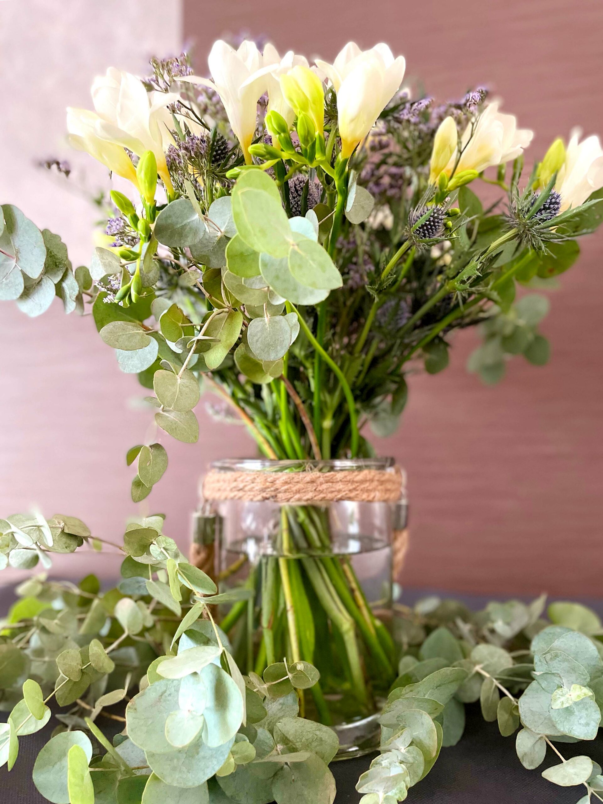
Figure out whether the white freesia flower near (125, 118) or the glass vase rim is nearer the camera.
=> The white freesia flower.
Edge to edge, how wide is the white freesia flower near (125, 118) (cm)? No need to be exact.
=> 5 centimetres.
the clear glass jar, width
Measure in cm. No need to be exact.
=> 10 centimetres.
